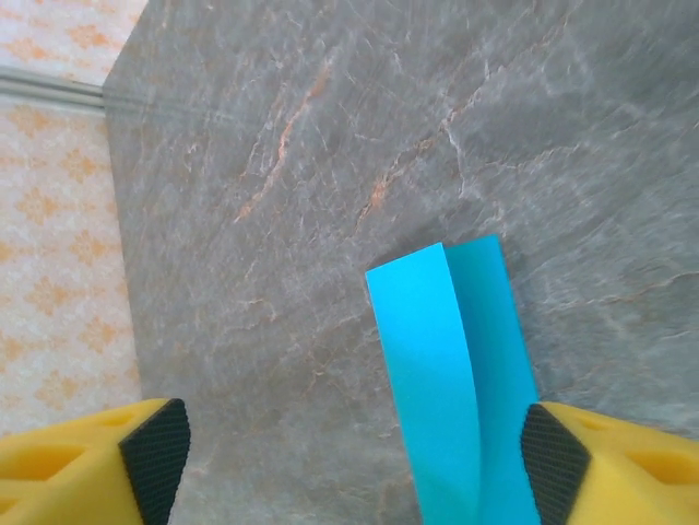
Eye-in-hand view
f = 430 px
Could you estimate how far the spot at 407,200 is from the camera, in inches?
~10.2 inches.
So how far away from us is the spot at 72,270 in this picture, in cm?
~67.8 centimetres.
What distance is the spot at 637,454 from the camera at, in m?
~0.070 metres.
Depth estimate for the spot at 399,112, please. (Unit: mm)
~259 millimetres.
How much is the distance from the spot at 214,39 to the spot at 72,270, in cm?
~47.2 centimetres.
